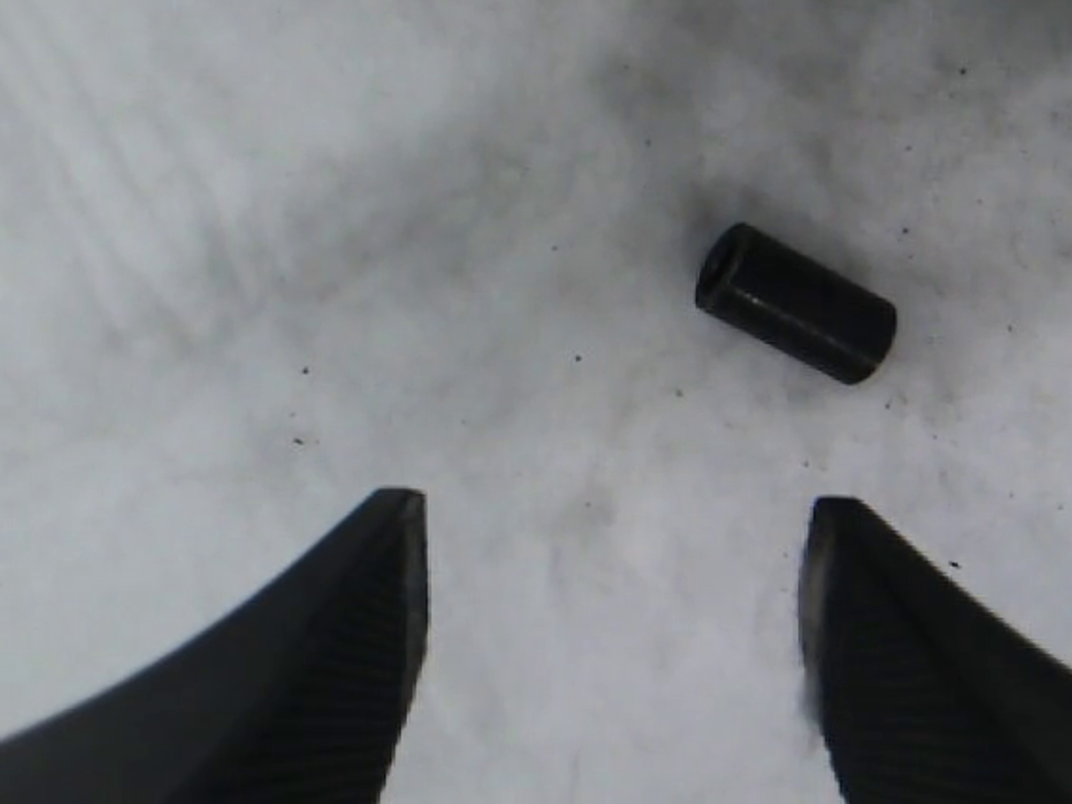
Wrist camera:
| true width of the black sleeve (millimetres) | 16 |
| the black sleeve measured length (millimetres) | 36 |
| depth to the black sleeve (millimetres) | 161 |
